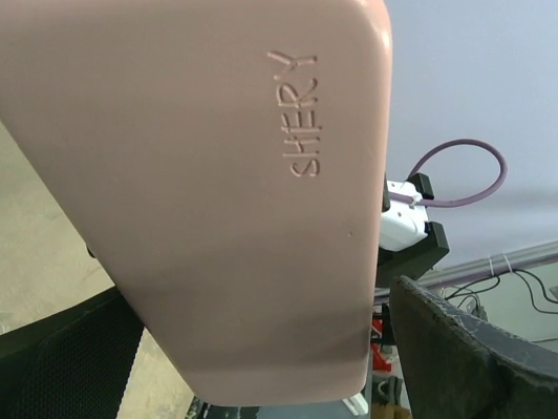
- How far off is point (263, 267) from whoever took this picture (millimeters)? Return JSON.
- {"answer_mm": 99}
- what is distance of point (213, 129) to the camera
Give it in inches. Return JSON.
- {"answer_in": 2.9}
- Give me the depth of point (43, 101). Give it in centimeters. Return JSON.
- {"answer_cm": 7.0}
